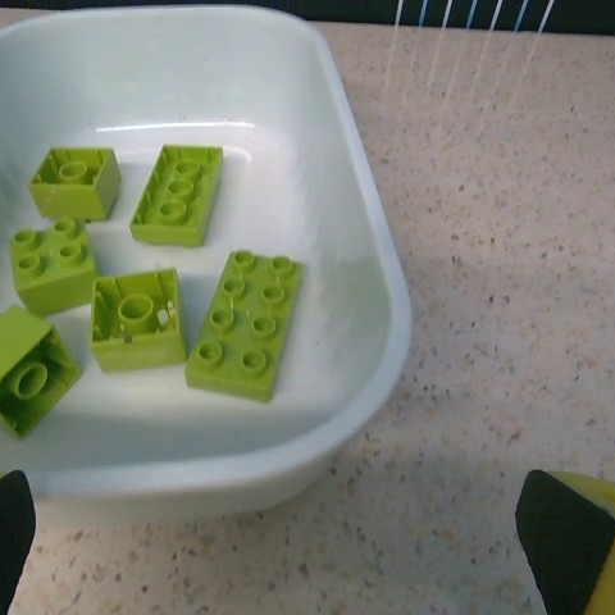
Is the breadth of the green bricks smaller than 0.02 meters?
Nope.

